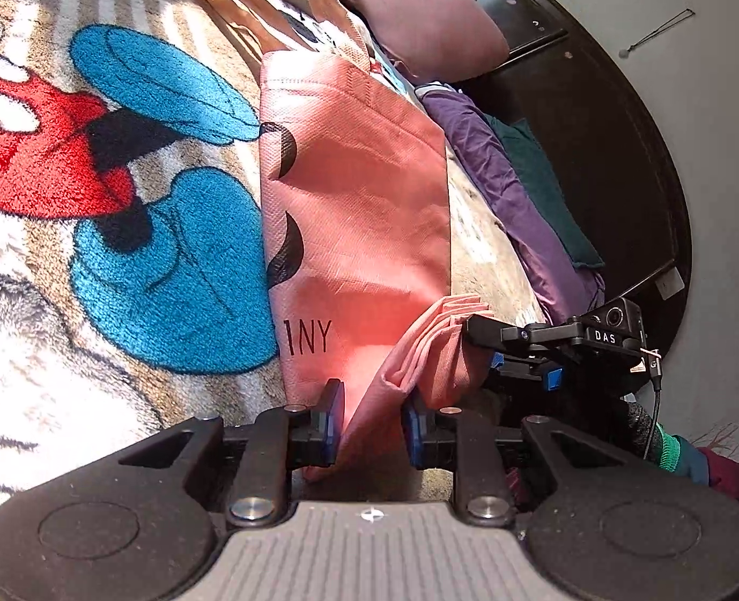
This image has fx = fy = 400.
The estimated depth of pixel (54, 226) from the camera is 88 mm.
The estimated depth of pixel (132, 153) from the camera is 124 mm.
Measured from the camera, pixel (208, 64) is 196 mm away.
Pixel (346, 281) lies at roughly 178 mm from the camera.
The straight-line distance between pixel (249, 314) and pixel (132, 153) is 77 mm.
